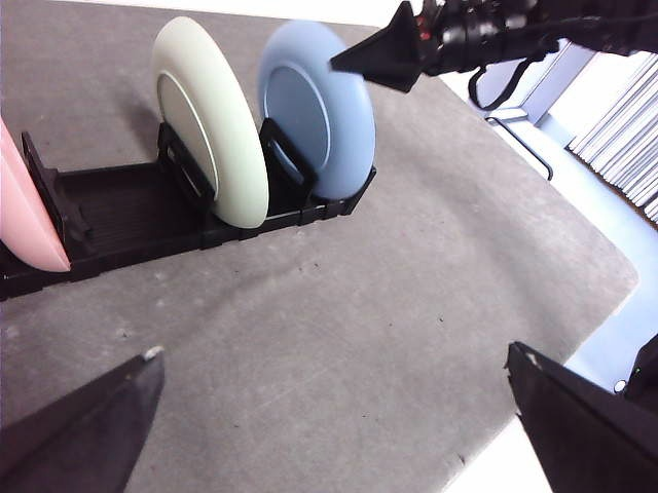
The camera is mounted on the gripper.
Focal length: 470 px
1. What depth would a depth sensor at the camera report for the blue plate at <309, 114>?
Close to 18.9 in.
2. What depth would a depth sensor at the camera report for the pink plate at <21, 205>?
Close to 11.1 in.
3. What depth would a depth sensor at the camera report for the green plate at <211, 135>?
Close to 14.4 in.
4. What depth would a depth sensor at the camera report for the black rack at <114, 205>?
Close to 18.6 in.
